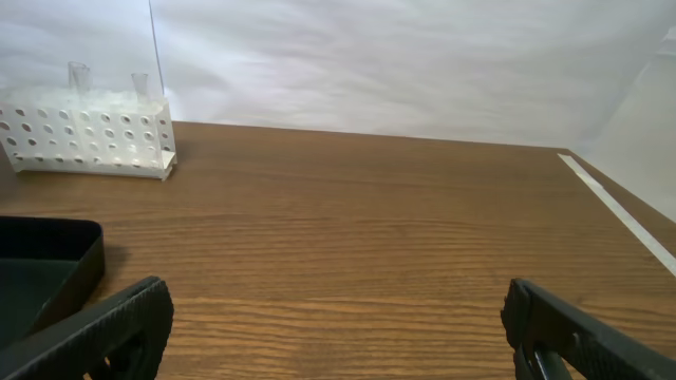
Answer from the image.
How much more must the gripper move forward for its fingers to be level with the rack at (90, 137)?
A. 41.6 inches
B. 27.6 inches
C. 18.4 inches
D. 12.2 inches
D

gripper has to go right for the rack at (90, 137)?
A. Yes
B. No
B

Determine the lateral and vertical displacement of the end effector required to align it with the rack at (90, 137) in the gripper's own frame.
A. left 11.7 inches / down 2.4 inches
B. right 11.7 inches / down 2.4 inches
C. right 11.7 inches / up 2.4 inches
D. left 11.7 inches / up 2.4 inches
A

